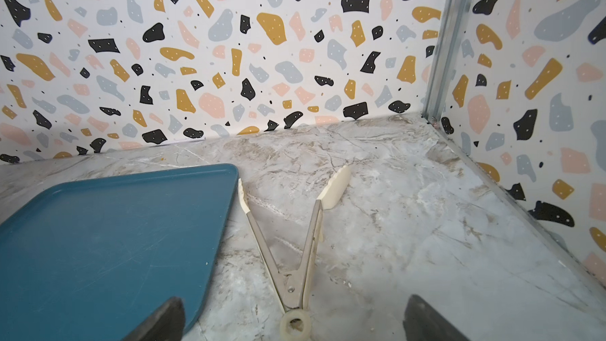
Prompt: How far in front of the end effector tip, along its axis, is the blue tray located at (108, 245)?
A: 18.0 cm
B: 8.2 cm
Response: A: 18.0 cm

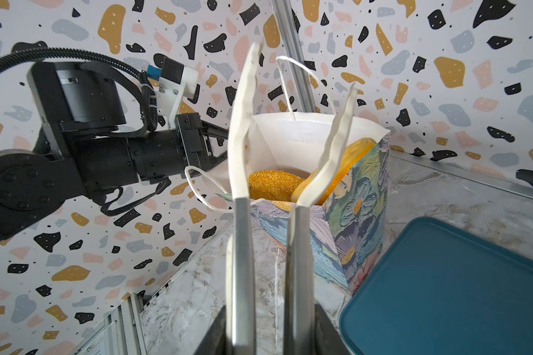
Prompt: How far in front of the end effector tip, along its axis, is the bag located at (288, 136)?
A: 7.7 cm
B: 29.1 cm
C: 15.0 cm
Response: B: 29.1 cm

